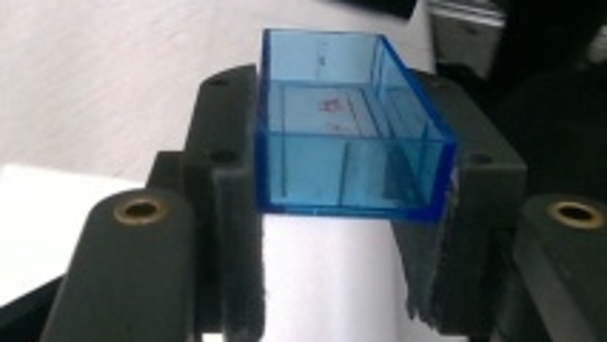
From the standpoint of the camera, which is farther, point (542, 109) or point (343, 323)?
point (542, 109)

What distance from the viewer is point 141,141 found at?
24.2 centimetres

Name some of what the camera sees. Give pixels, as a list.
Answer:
- cap (340, 129)

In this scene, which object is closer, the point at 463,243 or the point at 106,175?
the point at 463,243

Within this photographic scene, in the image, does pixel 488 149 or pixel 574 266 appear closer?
pixel 574 266

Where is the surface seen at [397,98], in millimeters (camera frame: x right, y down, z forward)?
(16, -13, 109)

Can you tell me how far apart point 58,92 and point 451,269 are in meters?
0.204

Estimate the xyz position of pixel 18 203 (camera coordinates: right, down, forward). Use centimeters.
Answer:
(-10.1, 1.2, 21.5)

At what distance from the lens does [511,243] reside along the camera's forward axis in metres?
0.086

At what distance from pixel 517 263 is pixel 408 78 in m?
0.043

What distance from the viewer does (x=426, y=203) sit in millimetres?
89

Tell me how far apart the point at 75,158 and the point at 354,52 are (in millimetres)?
140

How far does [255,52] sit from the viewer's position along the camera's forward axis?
28.5cm

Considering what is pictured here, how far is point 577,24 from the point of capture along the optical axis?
1.410ft

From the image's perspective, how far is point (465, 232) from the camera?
3.45 inches

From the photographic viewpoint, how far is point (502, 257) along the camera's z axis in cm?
8.8

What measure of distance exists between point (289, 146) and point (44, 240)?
0.501 ft

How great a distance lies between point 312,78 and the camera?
131mm
